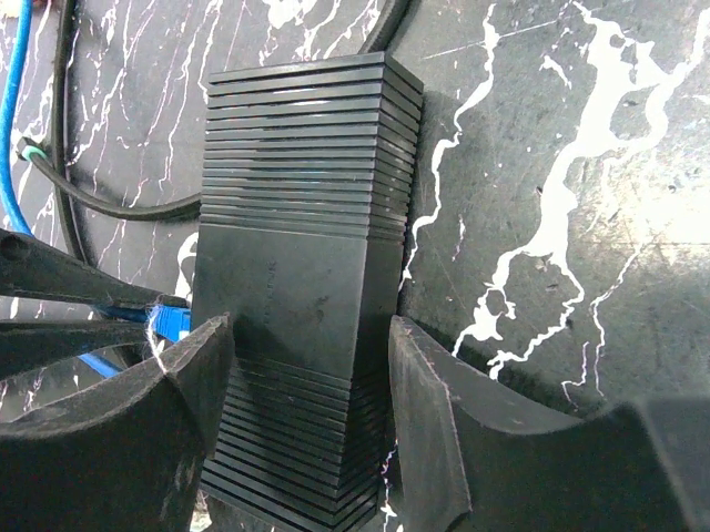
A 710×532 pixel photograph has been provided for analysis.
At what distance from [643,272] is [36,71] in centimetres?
37.4

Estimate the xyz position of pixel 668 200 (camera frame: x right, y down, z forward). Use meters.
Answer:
(0.075, -0.016, 0.118)

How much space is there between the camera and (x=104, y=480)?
6.1 cm

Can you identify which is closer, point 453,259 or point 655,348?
point 655,348

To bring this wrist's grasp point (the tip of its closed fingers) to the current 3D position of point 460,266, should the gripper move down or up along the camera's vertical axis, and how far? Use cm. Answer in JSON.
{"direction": "up", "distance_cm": 1.9}

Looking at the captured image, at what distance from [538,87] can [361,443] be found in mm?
113

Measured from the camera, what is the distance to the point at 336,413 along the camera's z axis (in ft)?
0.438

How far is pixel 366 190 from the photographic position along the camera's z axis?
5.20 inches

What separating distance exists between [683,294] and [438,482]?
79 millimetres

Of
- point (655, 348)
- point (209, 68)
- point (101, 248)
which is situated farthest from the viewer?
point (101, 248)

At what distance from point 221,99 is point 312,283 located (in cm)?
7.0

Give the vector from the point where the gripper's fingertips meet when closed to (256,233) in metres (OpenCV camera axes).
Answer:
(-0.016, -0.029, 0.001)

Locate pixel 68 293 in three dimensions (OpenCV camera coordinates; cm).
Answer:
(-9.9, 0.9, 16.1)

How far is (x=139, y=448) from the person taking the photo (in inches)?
2.87

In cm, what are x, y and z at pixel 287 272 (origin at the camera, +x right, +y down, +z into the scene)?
(-2.0, 0.2, 14.4)

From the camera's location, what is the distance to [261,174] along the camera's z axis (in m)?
0.149

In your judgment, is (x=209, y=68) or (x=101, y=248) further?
(x=101, y=248)

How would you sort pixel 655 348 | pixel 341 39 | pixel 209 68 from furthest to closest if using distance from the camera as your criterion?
1. pixel 209 68
2. pixel 341 39
3. pixel 655 348

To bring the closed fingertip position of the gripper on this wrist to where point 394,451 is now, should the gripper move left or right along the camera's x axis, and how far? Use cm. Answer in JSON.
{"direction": "right", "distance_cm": 2.8}

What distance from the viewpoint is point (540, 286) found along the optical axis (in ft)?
0.434

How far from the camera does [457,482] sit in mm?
66

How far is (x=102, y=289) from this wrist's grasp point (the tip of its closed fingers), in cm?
8.1

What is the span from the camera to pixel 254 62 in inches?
7.81

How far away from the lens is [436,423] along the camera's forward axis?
0.079 metres

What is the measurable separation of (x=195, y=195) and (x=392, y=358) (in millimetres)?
124
